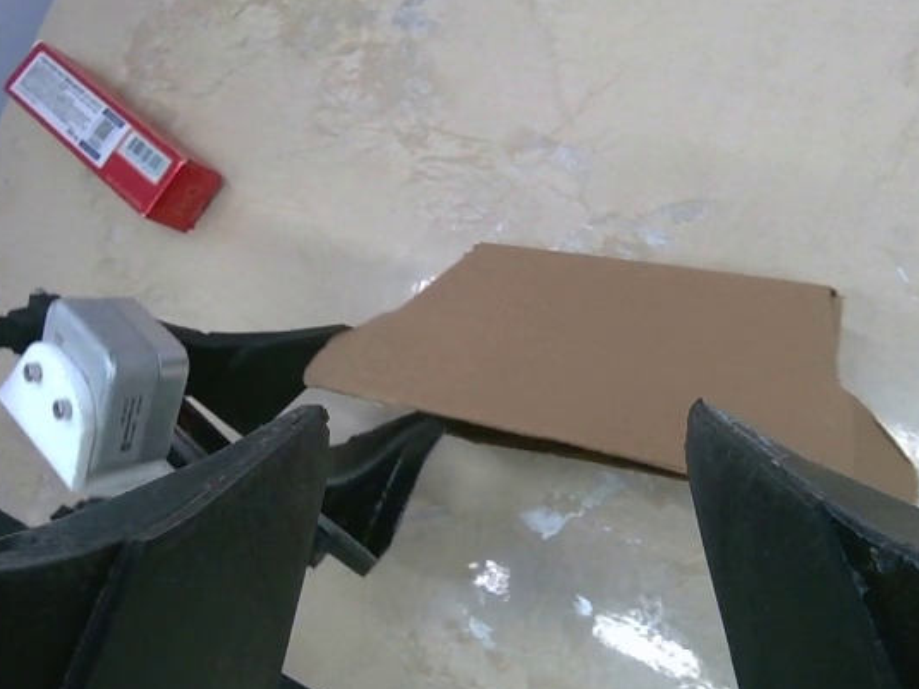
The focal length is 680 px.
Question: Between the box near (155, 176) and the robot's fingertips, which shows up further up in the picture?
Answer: The box near (155, 176)

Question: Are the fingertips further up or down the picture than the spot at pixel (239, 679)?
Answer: Up

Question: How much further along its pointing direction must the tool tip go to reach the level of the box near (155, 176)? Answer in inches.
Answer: 11.1 inches

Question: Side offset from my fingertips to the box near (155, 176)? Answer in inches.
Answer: Left: 9.2 inches

